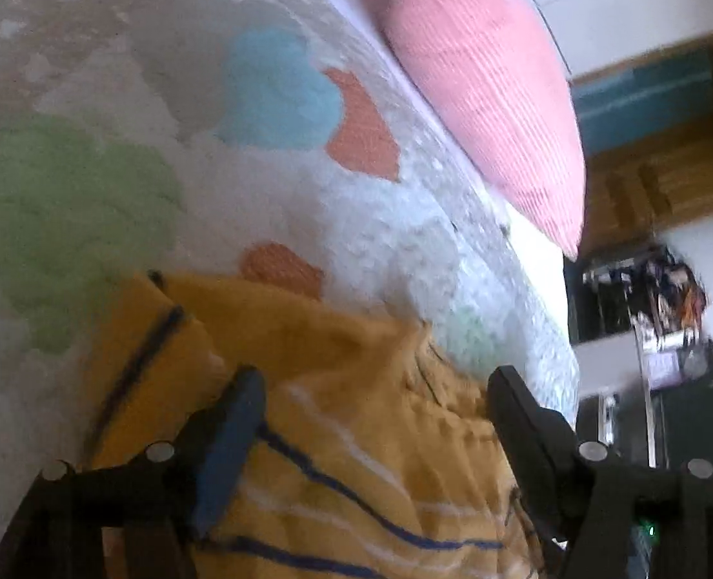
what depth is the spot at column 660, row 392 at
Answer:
1.58 m
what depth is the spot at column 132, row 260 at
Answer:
0.13 m
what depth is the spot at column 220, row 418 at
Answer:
0.09 m
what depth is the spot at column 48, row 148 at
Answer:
0.10 m
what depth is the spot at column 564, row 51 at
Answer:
1.48 m
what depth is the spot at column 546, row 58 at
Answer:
0.33 m
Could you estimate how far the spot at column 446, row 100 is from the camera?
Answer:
0.34 m
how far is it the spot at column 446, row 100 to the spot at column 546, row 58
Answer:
0.13 m
